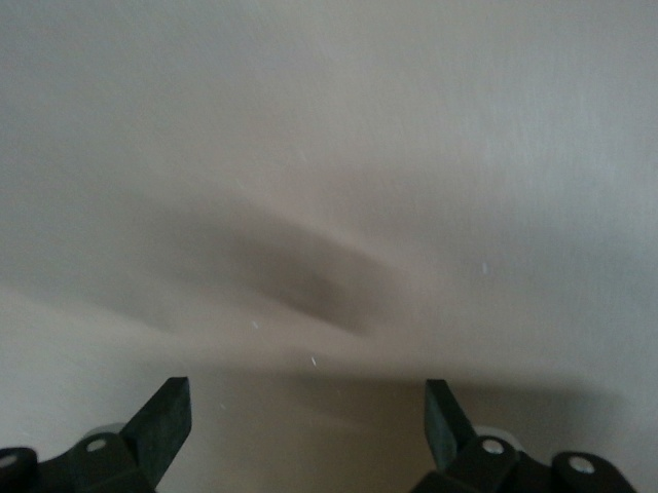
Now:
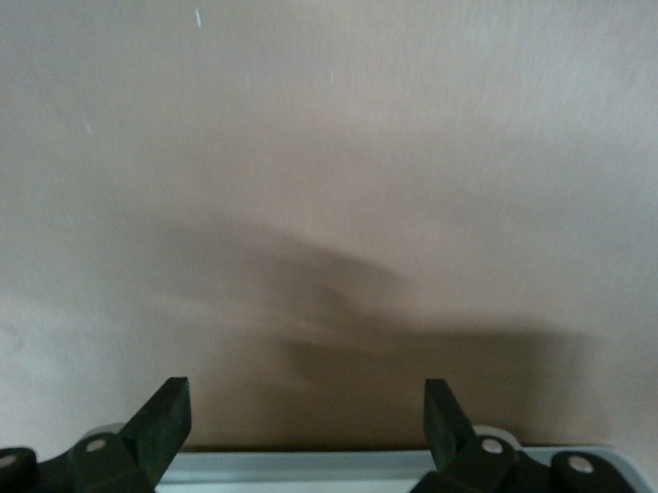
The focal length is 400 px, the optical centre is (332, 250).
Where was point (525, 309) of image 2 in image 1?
out of view
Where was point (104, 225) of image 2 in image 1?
[217, 458]
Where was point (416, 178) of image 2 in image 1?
hidden
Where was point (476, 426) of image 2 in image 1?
on the gripper
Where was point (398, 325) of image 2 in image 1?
out of view
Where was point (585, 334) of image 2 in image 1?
out of view
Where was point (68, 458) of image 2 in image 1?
on the gripper
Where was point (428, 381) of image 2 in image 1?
on the gripper
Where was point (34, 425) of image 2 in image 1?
out of view
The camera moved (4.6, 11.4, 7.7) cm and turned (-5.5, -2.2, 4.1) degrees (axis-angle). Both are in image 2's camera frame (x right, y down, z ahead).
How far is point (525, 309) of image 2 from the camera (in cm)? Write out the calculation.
In image 1: out of view, so can't triangulate
Depth by eye ≈ 18.2 cm
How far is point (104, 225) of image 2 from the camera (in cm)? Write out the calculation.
In image 1: (217, 458)
Lens distortion: small
Corrected for the turn = (217, 458) rotated by (5.5, 2.2, -4.1) degrees = (251, 416)
Shift in y = 416 - 225 = 191 px
Pixels from centre = 416 - 250 = 166 px
Depth = (focal length × move down - pixels from centre × move ahead) / shift = (400 × 11.4 - 166 × 7.7) / 191 = (4560 - 1278.2) / 191 = 3281.8 / 191 = 17.2 cm
